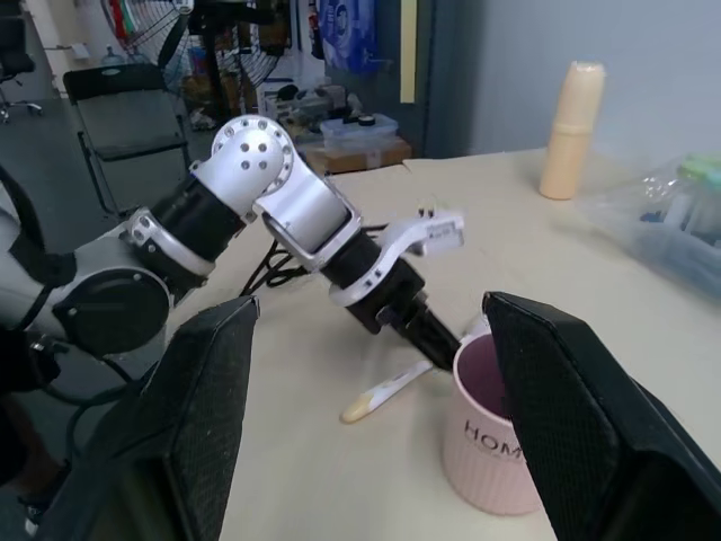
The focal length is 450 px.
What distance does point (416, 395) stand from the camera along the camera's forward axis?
1.229 feet

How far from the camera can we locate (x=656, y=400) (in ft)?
0.205

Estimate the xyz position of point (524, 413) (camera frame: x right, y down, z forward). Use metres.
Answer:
(0.032, 0.027, 0.082)

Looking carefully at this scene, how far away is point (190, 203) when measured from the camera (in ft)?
0.986

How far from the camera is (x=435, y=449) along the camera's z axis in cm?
33.1

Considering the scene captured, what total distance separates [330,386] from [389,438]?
0.239ft

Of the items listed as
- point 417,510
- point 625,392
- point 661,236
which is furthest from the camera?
point 661,236

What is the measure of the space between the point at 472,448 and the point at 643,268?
39.8cm

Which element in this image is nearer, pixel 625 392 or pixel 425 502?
pixel 625 392

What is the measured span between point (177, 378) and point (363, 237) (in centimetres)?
26.6

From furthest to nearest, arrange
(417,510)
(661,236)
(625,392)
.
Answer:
(661,236) → (417,510) → (625,392)

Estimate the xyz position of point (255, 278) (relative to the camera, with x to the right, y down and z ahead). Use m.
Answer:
(-0.112, 0.010, 0.501)

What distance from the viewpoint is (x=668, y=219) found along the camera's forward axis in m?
0.516

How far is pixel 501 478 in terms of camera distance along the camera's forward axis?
0.260 m

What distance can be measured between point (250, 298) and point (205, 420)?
0.035m

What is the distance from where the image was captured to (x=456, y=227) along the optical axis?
359mm

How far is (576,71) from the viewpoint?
614 millimetres

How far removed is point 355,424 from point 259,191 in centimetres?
19.6

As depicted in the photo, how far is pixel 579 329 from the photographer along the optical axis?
7.5 centimetres

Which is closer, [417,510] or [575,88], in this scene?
[417,510]

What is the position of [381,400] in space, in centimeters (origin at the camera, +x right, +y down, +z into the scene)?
(2.2, 10.6, 36.1)

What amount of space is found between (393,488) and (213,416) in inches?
10.81
